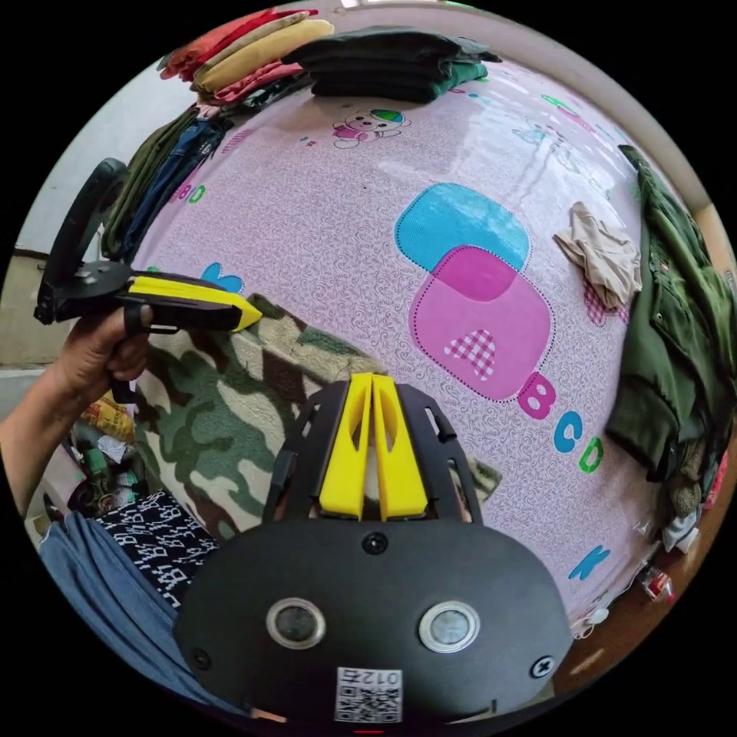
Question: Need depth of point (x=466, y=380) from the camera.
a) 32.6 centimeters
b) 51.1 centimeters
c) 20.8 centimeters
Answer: c

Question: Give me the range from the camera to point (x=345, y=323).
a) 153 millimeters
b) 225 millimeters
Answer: b

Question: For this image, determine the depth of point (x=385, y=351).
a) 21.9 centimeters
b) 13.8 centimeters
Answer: a

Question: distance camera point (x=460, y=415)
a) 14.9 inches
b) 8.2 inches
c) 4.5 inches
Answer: b

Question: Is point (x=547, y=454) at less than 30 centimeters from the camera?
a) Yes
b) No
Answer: a

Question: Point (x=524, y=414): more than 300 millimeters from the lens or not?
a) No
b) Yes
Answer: a

